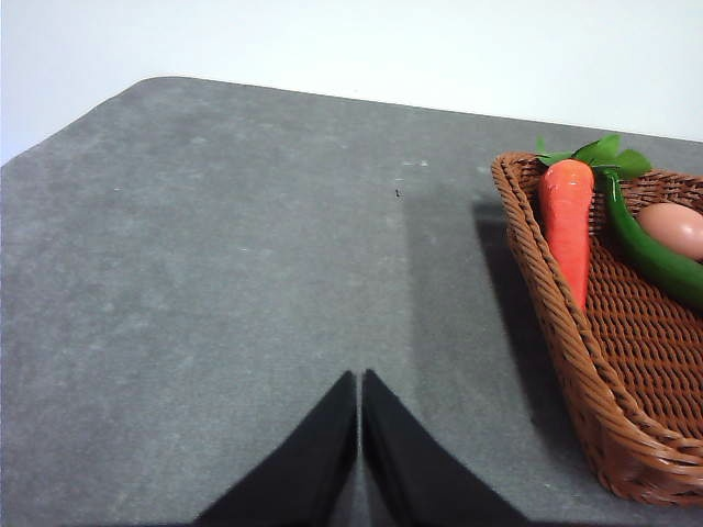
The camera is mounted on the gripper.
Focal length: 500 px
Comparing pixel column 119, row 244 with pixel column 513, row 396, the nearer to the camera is pixel column 513, row 396.
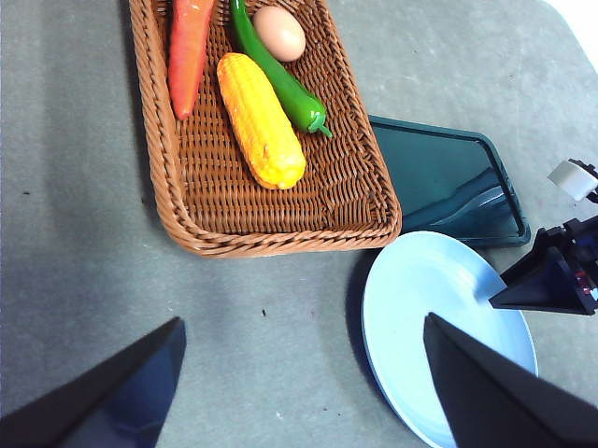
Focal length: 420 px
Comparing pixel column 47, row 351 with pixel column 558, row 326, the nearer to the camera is pixel column 47, row 351.
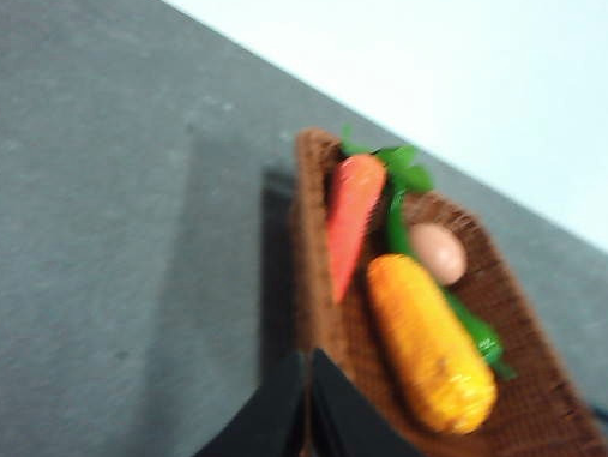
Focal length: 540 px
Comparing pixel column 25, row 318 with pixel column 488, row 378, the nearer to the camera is pixel column 25, row 318.
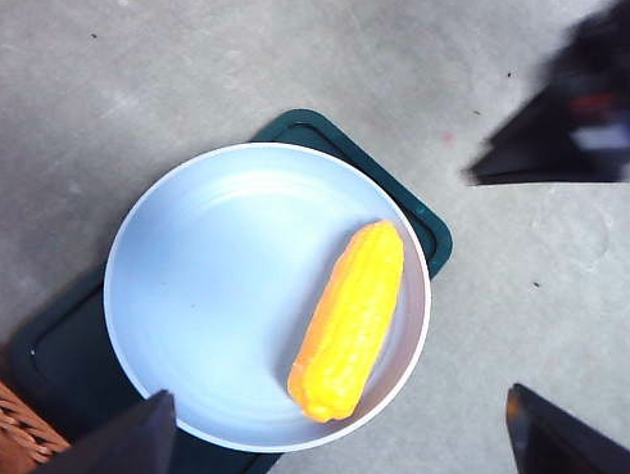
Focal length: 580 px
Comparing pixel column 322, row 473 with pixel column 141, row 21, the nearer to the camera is pixel column 322, row 473.
